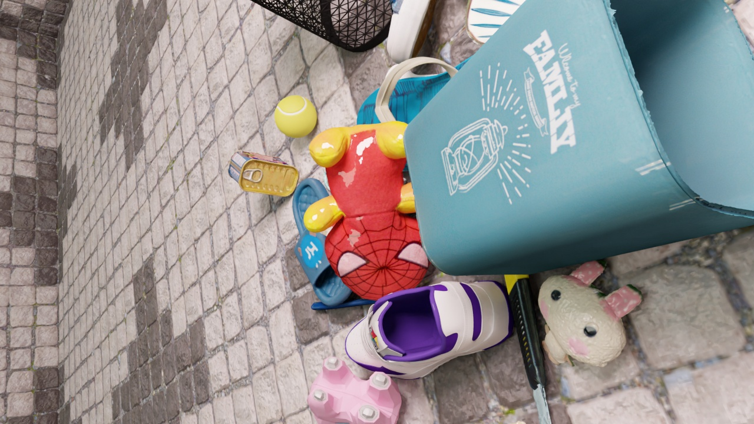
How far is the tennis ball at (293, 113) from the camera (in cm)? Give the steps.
Edge pixels: (274, 116), (317, 116)
Actual size across the line of sight: about 6.7 cm
Size in the image = 317 - 274 = 43 px
Focal length: about 540 px
Distance = focal length * actual size / size in the image = 540 * 6.7 / 43 = 84.1 cm
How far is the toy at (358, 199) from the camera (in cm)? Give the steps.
Edge pixels: (347, 127), (375, 300)
Actual size across the line of sight: about 20.0 cm
Size in the image = sqrt((375 - 347)^2 + (300 - 127)^2) = 175 px
Distance = focal length * actual size / size in the image = 540 * 20.0 / 175 = 61.7 cm
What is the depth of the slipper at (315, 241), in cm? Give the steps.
Edge pixels: (302, 180), (331, 306)
Actual size across the line of sight: about 18.7 cm
Size in the image = sqrt((331 - 302)^2 + (306 - 180)^2) = 129 px
Distance = focal length * actual size / size in the image = 540 * 18.7 / 129 = 78.3 cm
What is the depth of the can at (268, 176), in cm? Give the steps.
Edge pixels: (228, 169), (298, 180)
Actual size across the line of sight: about 11.5 cm
Size in the image = sqrt((298 - 228)^2 + (180 - 169)^2) = 71 px
Distance = focal length * actual size / size in the image = 540 * 11.5 / 71 = 87.5 cm
